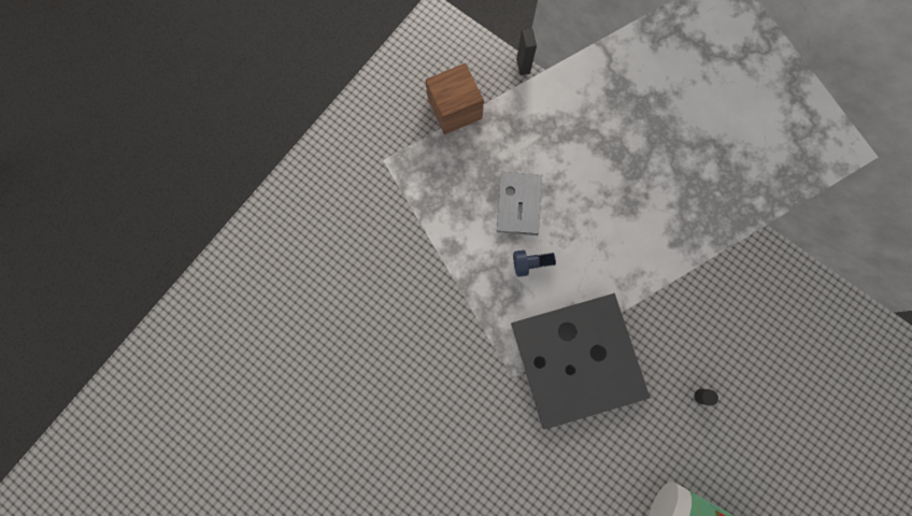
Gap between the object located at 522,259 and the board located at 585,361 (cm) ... 4.6 centimeters
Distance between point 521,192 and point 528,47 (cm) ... 16.6 centimeters
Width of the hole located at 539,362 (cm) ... 1.4 centimeters
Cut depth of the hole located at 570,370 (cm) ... 1.3 centimeters
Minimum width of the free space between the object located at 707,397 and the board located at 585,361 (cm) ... 5.4 centimeters
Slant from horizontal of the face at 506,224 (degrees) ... 0 degrees
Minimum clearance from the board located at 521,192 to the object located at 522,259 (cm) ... 2.2 centimeters
